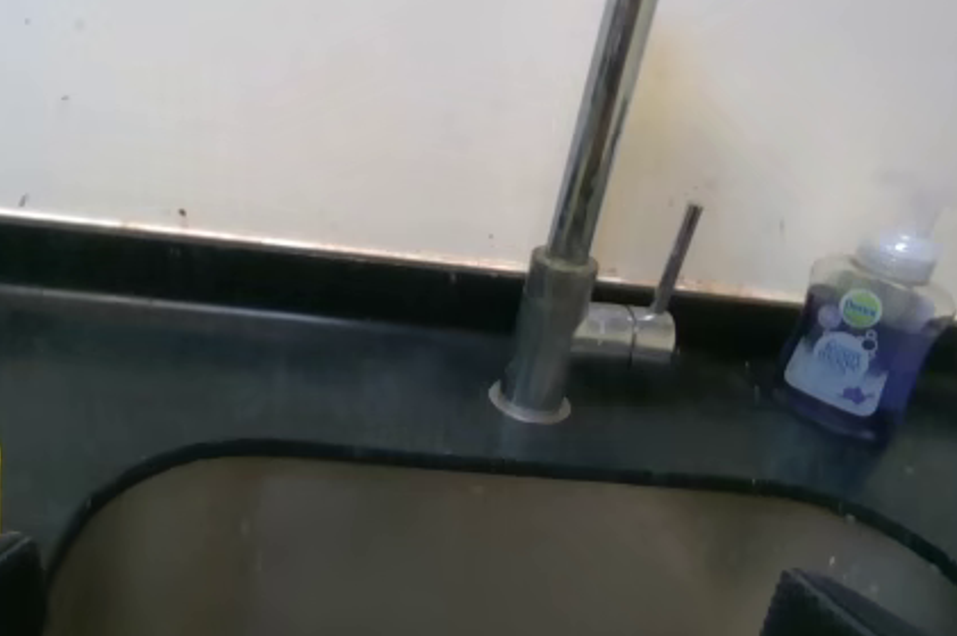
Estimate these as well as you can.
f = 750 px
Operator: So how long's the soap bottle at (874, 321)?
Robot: 0.128 meters
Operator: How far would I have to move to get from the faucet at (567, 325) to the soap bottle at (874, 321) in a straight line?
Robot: 0.186 meters
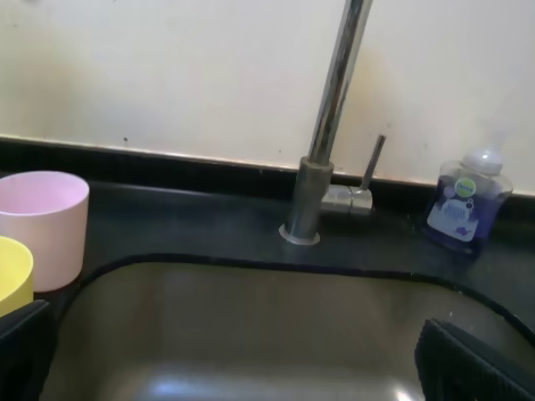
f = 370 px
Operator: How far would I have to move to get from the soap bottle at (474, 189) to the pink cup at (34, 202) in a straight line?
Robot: 0.456 meters
